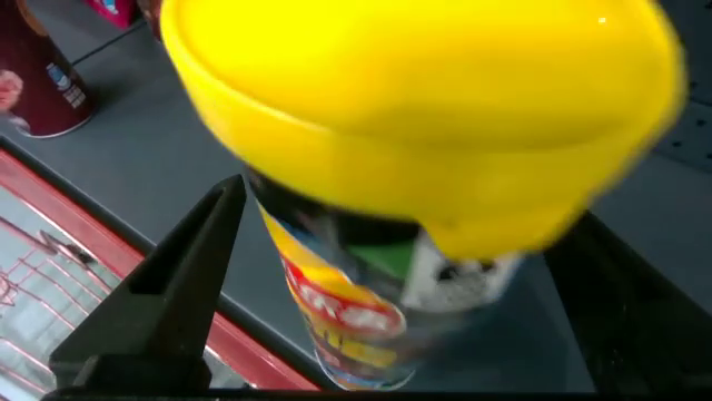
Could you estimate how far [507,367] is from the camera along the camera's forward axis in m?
0.216

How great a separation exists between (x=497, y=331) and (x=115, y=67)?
41.6cm

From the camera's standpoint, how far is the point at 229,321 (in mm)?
227

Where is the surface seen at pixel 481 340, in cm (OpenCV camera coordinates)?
(7.5, 8.3, 22.3)

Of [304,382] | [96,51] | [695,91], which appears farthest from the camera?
[96,51]

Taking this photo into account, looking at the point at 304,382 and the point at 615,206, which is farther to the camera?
the point at 615,206

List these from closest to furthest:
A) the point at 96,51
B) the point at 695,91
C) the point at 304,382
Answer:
the point at 304,382 → the point at 695,91 → the point at 96,51

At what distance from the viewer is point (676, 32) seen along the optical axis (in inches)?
9.94

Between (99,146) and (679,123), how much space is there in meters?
0.465

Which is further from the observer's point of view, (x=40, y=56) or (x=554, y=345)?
(x=40, y=56)

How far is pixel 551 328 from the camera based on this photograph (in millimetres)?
228

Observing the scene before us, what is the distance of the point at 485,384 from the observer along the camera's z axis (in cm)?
21.0

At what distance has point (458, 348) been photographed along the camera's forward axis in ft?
0.724

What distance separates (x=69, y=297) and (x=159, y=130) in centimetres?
111.4

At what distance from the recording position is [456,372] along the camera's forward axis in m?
0.213

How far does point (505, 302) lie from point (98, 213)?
295 mm

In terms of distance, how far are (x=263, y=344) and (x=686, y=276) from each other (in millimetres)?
286

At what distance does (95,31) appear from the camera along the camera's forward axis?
1.323 feet

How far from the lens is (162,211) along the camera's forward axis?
0.269m

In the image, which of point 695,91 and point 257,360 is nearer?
point 257,360

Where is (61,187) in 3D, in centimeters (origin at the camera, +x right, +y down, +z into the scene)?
(-23.4, -1.3, 28.7)

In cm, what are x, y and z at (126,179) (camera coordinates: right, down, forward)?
(-18.1, -1.9, 28.4)

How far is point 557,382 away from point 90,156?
1.223 ft
